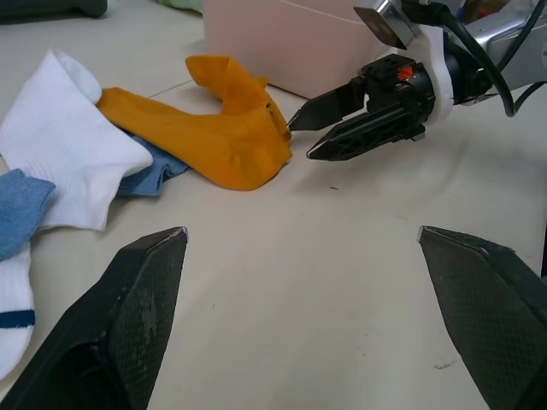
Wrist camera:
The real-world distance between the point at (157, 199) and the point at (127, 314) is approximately 0.208 m.
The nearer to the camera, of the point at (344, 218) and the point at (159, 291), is the point at (159, 291).
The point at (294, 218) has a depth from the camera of 0.261 m.
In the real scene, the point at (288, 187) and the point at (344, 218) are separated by 0.054 m, point to point.
